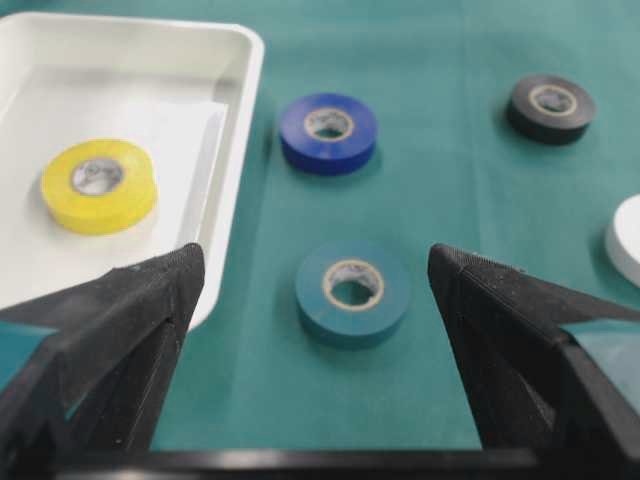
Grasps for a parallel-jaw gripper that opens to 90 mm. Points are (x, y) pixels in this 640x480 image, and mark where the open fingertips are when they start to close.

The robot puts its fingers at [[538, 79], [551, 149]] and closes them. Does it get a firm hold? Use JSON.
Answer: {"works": true}

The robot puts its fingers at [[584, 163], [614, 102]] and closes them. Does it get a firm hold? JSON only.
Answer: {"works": false, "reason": "slips"}

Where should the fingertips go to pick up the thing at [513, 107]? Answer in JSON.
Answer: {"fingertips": [[496, 96], [601, 131]]}

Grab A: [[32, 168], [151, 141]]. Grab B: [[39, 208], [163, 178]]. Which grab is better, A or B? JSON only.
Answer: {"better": "B", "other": "slips"}

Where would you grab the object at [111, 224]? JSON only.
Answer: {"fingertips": [[37, 211], [165, 176]]}

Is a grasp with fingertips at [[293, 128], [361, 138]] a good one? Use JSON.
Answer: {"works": false, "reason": "too_narrow"}

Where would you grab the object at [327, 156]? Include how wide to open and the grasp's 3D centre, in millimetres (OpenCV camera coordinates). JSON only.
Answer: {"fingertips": [[271, 137], [381, 139]], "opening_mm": 85, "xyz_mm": [12, -75, 494]}

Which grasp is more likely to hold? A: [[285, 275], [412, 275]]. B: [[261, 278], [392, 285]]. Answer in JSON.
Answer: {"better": "A", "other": "finger_hits_object"}

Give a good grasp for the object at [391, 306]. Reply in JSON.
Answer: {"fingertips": [[281, 285], [421, 308]]}

